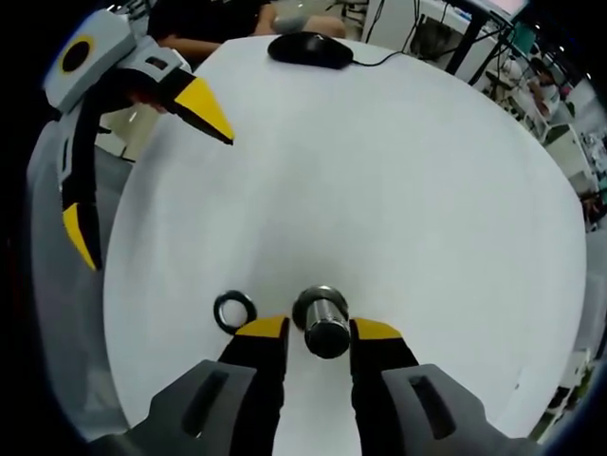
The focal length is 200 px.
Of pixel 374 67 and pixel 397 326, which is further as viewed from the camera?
pixel 374 67

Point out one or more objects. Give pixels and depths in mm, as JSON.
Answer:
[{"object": "large bolt", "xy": [321, 320], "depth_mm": 74}]

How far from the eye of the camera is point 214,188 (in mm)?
153

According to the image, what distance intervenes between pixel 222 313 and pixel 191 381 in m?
0.094

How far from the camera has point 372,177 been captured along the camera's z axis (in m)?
0.154

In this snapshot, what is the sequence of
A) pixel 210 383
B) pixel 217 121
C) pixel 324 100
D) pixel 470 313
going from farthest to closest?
pixel 324 100, pixel 470 313, pixel 217 121, pixel 210 383

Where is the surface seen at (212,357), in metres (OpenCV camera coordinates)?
(-0.079, 0.101, 0.126)

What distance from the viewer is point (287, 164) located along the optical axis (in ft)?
0.512

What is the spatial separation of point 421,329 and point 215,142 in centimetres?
24.3

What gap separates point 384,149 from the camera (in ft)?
0.522

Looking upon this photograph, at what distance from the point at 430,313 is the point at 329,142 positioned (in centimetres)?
16.5

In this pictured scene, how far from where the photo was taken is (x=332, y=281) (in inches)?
5.45

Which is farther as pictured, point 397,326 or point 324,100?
point 324,100

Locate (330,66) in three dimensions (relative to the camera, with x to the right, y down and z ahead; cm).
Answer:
(2.4, -19.9, 18.0)

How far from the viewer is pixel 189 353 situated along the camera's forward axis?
0.411 ft

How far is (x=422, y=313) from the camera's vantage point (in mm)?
133

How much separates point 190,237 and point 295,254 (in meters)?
0.089

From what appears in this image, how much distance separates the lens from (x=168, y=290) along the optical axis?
13.6 cm
